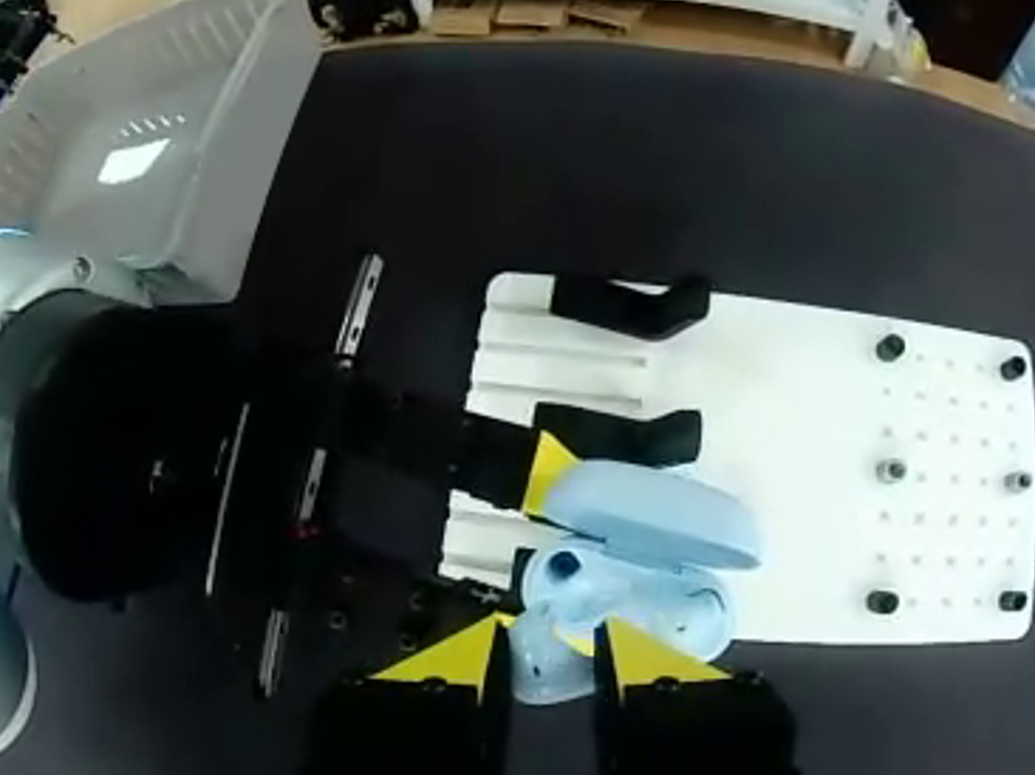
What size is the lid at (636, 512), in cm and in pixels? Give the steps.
Physical size ≈ 4.5 cm
Edges: (548, 493), (755, 539)
Size in pixels = sqrt((755 - 548)^2 + (539 - 493)^2) = 212 px
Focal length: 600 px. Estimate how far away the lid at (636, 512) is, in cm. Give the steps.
Depth = focal length * physical size / size in pixels = 600 * 4.5 / 212 = 12.7 cm
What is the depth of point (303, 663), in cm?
25.0
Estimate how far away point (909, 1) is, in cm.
108.9
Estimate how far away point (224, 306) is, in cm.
30.5
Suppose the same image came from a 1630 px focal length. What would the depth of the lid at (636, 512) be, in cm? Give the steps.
Depth = focal length * physical size / size in pixels = 1630 * 4.5 / 212 = 34.6 cm
